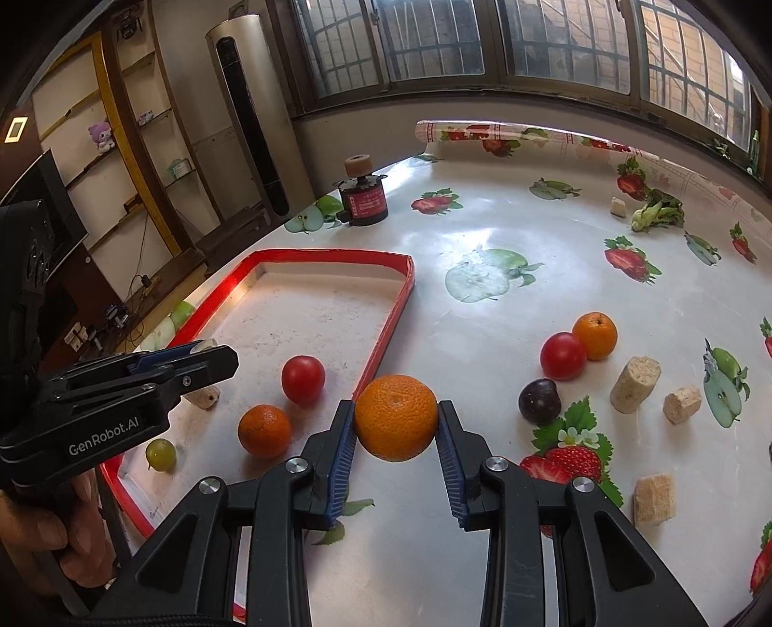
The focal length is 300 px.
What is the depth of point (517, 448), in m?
0.16
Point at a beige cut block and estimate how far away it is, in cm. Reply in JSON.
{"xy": [639, 377], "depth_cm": 13.3}
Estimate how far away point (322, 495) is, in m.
0.07
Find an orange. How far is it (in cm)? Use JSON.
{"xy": [395, 412], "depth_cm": 10.5}
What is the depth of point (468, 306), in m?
0.24
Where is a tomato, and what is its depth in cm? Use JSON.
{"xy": [301, 373], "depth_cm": 19.1}
